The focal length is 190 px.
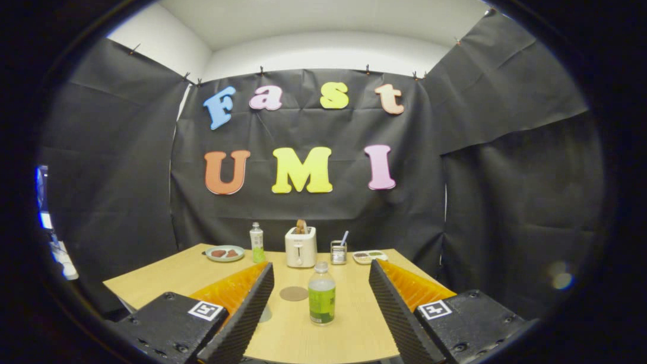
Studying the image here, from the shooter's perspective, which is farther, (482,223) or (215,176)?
(215,176)

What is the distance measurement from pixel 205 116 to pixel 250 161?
60.7cm

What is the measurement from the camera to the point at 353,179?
1.083m

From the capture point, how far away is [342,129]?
1137mm

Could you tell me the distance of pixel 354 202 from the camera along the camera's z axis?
1.061 meters

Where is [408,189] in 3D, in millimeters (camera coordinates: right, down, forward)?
(513, 46, 1074)

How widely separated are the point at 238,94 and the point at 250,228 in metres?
1.071

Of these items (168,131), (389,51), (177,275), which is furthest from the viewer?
(389,51)

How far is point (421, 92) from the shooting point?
1144 mm

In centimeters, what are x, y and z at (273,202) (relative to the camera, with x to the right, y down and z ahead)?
(-28.2, 13.5, 106.0)

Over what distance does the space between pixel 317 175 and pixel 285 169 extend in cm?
19.1

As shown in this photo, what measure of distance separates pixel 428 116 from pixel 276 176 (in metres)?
1.114

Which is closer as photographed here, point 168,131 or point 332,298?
point 332,298

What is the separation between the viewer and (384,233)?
1.050 m

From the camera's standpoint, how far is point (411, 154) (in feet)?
3.623

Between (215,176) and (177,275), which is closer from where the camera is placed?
(177,275)

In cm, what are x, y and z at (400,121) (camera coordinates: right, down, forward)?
(50.3, -45.6, 111.9)

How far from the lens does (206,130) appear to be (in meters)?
1.115

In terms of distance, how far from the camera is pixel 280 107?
1.141m

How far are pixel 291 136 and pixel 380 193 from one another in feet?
2.153

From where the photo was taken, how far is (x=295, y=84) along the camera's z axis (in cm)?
116.4

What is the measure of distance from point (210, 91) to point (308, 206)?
1.287 m

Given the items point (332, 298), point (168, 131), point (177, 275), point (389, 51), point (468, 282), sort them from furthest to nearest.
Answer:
point (389, 51) → point (168, 131) → point (468, 282) → point (177, 275) → point (332, 298)
